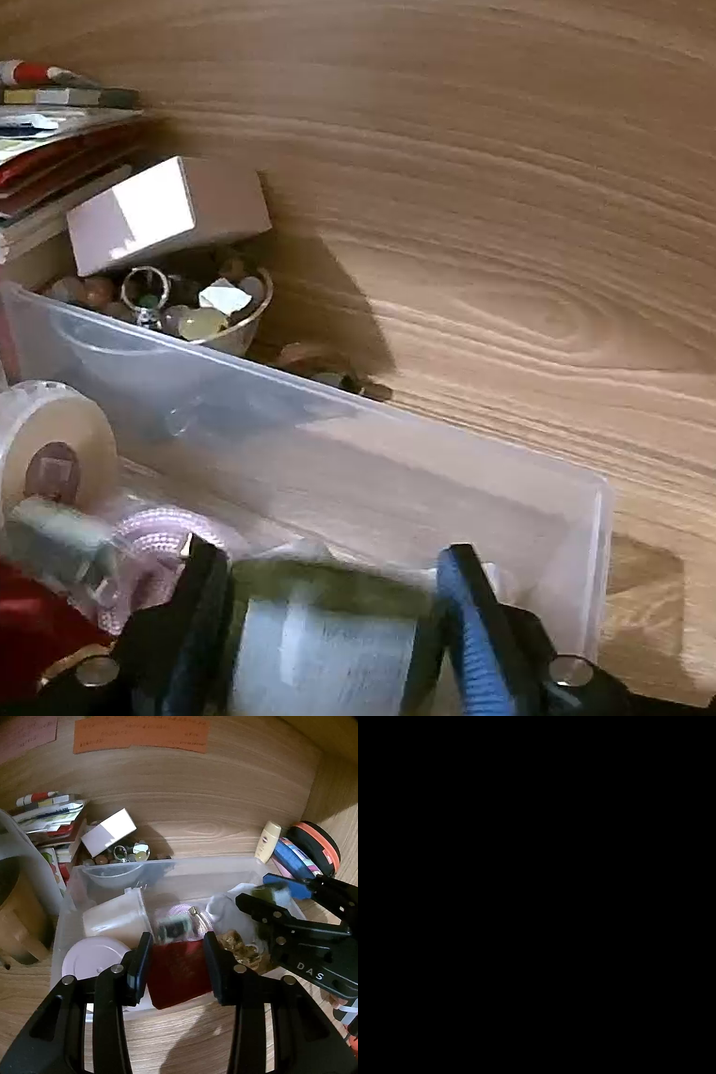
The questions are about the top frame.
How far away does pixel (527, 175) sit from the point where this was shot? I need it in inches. That's 9.5 in.
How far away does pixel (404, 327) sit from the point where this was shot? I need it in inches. That's 11.8 in.
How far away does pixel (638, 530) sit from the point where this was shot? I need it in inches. That's 9.4 in.
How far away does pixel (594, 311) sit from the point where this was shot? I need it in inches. That's 10.3 in.
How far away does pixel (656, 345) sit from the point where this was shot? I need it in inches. That's 10.1 in.
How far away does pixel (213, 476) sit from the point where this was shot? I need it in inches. That's 9.2 in.
